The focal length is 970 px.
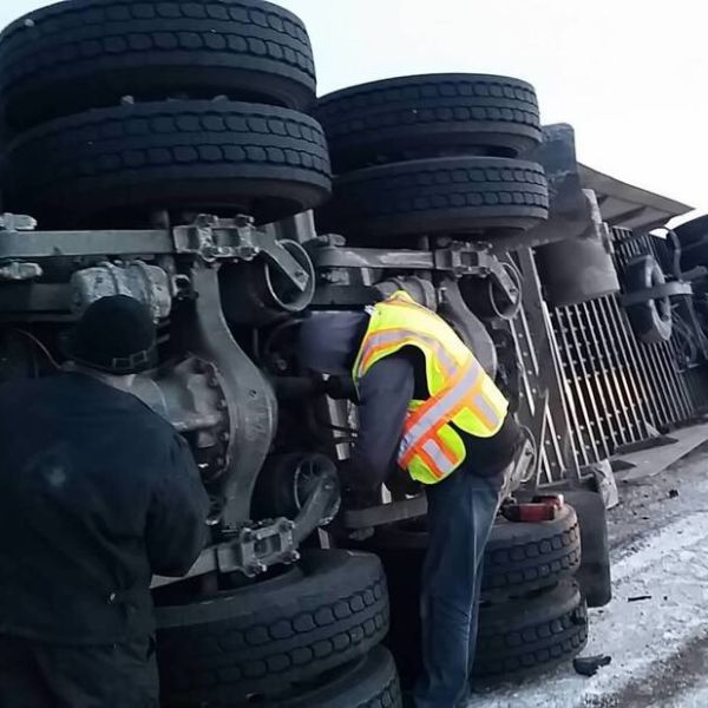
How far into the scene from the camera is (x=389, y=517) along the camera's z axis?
3434 millimetres

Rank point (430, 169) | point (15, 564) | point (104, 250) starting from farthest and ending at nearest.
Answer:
point (430, 169)
point (104, 250)
point (15, 564)

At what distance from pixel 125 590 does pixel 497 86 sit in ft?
7.31

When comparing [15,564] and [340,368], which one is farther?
[340,368]

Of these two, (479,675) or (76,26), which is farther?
(479,675)

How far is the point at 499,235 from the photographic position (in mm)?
3760

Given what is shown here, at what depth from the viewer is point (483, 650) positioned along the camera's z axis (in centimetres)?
340

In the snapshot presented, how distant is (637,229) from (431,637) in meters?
7.10

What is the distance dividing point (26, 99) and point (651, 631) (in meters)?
2.96

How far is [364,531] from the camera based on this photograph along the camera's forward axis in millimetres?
3572

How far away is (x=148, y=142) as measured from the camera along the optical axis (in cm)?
260

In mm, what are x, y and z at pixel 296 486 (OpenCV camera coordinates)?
(-177, 410, 3010)

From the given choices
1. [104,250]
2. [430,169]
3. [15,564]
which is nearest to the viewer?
[15,564]

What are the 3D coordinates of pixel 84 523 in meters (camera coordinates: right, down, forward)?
(-0.57, 0.36, 2.05)

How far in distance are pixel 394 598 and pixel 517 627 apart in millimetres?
444

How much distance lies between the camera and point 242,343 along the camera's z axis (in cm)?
319

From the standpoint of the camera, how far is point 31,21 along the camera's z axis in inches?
107

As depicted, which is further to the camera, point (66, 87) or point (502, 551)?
point (502, 551)

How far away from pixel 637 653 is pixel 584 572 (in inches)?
18.9

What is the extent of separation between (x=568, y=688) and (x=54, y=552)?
201 cm

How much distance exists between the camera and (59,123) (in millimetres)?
2680

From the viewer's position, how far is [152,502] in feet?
7.00

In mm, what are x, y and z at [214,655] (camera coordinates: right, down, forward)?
(-370, 797, 2576)
